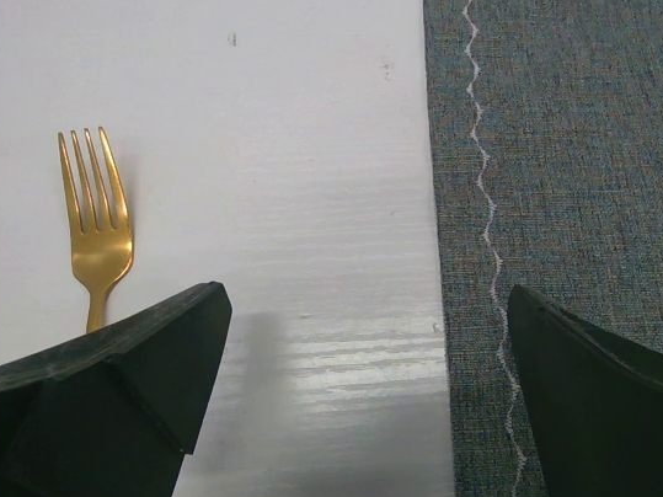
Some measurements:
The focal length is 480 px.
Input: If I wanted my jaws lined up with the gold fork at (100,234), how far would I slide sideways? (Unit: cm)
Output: 11.2 cm to the left
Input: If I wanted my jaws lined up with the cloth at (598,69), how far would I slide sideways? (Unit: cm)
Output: 10.2 cm to the right
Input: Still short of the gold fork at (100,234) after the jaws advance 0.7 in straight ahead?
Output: yes
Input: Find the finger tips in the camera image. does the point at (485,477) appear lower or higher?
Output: lower
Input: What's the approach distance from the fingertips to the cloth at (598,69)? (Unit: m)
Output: 0.117 m
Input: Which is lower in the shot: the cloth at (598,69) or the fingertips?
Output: the fingertips
